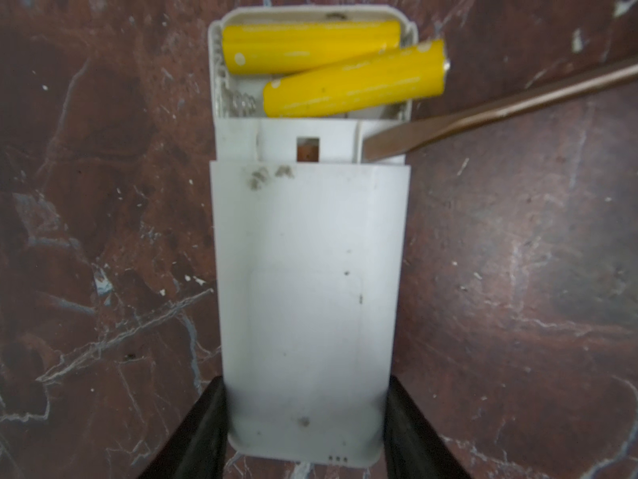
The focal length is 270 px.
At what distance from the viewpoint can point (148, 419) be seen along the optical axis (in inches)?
5.41

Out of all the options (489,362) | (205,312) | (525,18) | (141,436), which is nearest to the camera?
(525,18)

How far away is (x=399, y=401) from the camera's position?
8.0 cm

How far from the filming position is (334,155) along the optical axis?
0.069m

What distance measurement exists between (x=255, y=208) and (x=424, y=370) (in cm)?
7.9

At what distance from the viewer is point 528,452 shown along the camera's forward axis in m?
0.097

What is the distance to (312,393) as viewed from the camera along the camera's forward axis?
0.268 ft

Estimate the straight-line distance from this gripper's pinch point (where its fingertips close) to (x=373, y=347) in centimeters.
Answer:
3.4

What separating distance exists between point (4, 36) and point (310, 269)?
0.482 feet

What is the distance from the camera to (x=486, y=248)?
83 millimetres

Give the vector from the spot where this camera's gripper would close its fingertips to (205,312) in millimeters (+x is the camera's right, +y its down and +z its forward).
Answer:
(-44, -22, 18)

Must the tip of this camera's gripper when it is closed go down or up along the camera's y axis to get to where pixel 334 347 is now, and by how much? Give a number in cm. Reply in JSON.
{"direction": "up", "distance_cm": 2.2}

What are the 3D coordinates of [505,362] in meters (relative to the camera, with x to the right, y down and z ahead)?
(0.061, 0.038, 0.091)

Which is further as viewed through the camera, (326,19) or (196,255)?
(196,255)

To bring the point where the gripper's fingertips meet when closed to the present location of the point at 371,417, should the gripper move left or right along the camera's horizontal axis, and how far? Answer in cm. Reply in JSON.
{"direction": "right", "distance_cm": 2.0}

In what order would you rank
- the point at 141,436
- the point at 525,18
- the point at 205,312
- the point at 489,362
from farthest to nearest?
the point at 141,436
the point at 205,312
the point at 489,362
the point at 525,18

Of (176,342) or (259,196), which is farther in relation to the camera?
(176,342)

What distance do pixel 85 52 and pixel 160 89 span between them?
3.2 cm

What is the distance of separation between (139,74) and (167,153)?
1.03 inches

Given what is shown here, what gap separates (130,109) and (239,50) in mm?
57

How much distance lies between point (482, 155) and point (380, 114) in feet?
0.101

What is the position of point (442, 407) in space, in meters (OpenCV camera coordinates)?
(0.045, 0.057, 0.099)

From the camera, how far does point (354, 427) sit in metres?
0.084

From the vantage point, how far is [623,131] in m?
0.070

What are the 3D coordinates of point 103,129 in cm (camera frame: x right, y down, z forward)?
(-8.4, -4.0, 10.0)

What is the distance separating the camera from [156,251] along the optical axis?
0.109 metres

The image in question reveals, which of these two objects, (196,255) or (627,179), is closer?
(627,179)
